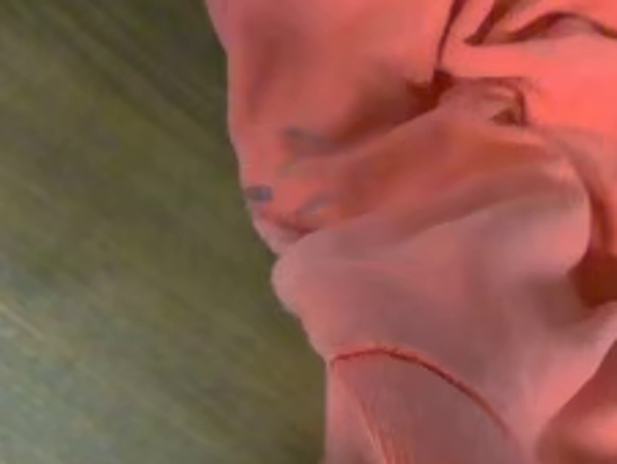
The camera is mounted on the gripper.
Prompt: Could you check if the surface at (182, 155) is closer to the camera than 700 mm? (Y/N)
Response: Y

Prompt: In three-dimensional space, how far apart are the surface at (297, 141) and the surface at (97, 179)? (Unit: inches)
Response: 3.4 in

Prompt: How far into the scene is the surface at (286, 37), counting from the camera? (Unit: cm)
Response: 36.0 cm

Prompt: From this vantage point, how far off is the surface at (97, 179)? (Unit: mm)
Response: 385 mm

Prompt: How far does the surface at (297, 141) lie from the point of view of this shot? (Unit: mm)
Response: 355 mm

